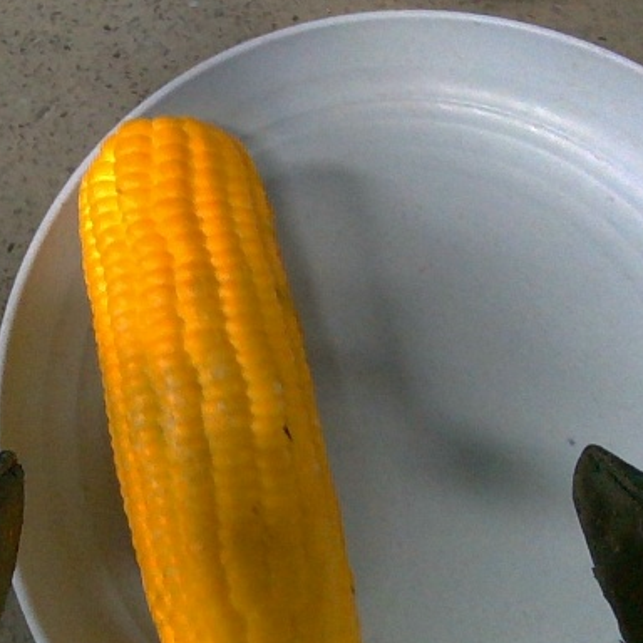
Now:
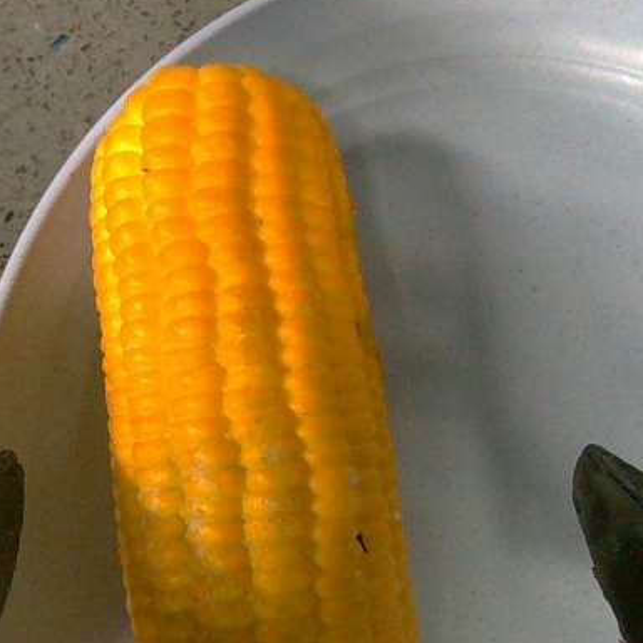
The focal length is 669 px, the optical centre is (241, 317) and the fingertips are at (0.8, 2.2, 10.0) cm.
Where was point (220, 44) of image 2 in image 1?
[168, 103]
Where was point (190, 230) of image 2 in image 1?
[152, 228]
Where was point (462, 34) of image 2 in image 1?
[352, 86]
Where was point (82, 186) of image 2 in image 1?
[71, 213]
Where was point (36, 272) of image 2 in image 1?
[39, 279]
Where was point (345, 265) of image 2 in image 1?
[266, 250]
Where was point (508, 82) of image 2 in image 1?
[391, 120]
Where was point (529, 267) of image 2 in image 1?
[417, 254]
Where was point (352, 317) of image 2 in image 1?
[273, 284]
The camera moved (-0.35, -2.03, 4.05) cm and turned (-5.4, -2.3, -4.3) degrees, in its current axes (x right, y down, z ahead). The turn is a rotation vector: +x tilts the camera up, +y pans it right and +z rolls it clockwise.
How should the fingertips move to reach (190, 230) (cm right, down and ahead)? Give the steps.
In image 1: (152, 228)
Lens distortion: small
With the camera's turn undone = (152, 228) rotated by (5.4, 2.3, 4.3) degrees = (187, 158)
Shift in y = 158 − 230 = -72 px
Pixels from centre = 158 − 317 = -159 px
Depth = (focal length × move down − pixels from centre × move ahead) / shift = (669 × (-2.03) − (-159) × 4.05) / (-72) = (-1358.07 − (-643.95)) / (-72) = -714.12 / (-72) = 9.9 cm
Right of the camera = (x − centre x) × depth / focal length = (190 − 241) × 9.9 / 669 = -0.8 cm
Down from the camera = (y − centre y) × depth / focal length = (230 − 317) × 9.9 / 669 = -1.3 cm
Offset = (right, down, depth) − fingertips = (-0.8, -1.3, 9.9) − (0.8, 2.2, 10.0) = (-1.6, -3.5, -0.1) cm
Would closing now pinch that exact spot? no
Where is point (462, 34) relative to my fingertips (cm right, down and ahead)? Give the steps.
In image 1: (352, 86)
Lens distortion: small
With the camera's turn undone = (352, 86) rotated by (5.4, 2.3, 4.3) degrees = (405, 21)
Shift in x = 405 − 462 = -57 px
Pixels from centre = 405 − 241 = 164 px
Depth = (focal length × move right − pixels from centre × move ahead) / shift = (669 × (-0.35) − 164 × 4.05) / (-57) = (-234.15 − 664.2) / (-57) = -898.35 / (-57) = 15.8 cm
Right of the camera = (x − centre x) × depth / focal length = (462 − 241) × 15.8 / 669 = 5.2 cm
Down from the camera = (y − centre y) × depth / focal length = (34 − 317) × 15.8 / 669 = -6.7 cm
Offset = (right, down, depth) − fingertips = (5.2, -6.7, 15.8) − (0.8, 2.2, 10.0) = (4.4, -8.9, 5.8) cm
Would closing now pinch that exact spot? no
